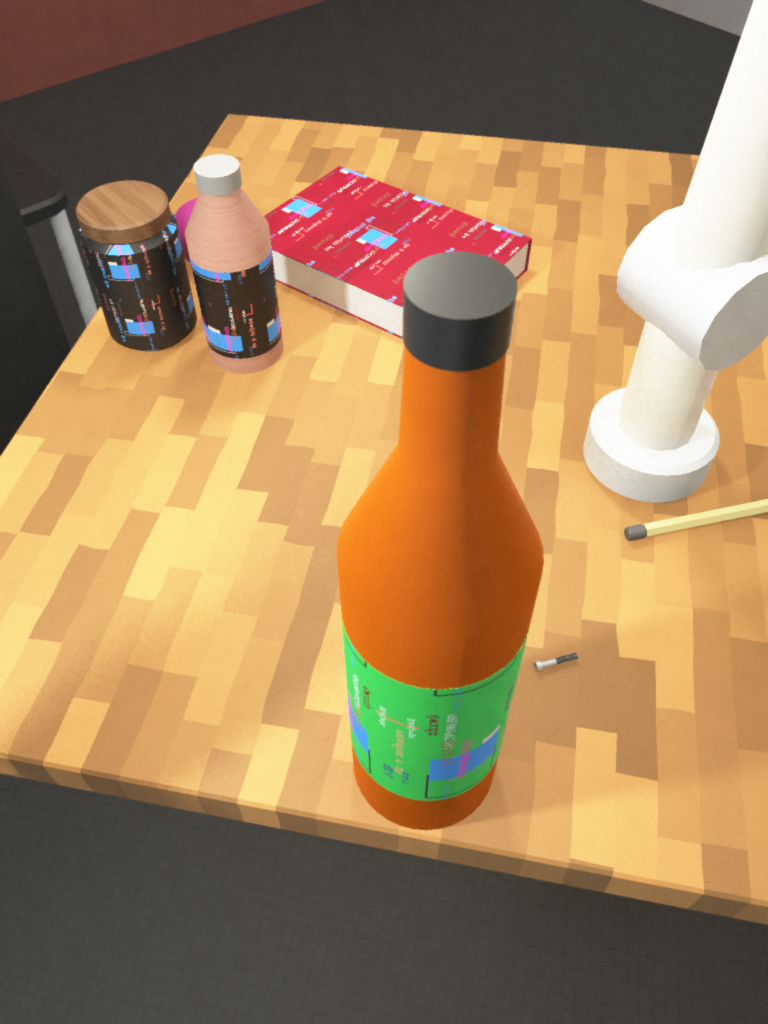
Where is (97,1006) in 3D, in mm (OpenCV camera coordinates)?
(-350, 604, 1028)

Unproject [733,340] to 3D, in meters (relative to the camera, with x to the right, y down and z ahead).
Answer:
(0.195, -0.096, 0.469)

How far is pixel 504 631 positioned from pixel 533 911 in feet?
3.101

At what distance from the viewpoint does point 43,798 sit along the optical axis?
3.916ft

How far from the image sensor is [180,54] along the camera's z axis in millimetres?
2795

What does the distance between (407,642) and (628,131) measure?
2538 mm

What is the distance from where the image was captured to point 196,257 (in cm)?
58.2

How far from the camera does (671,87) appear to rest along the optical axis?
103.30 inches

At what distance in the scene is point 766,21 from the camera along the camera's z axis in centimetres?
37.0

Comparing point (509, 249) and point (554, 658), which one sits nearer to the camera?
point (554, 658)

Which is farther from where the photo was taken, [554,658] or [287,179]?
[287,179]

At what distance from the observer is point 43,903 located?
1.104 metres

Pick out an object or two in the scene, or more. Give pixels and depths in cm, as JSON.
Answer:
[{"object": "book", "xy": [374, 243], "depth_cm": 71.0}]

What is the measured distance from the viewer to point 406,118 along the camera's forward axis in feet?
8.201

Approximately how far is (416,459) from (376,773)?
19.7 cm

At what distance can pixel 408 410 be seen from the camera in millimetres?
246

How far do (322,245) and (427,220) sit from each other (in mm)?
97

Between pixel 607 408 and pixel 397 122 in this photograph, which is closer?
pixel 607 408
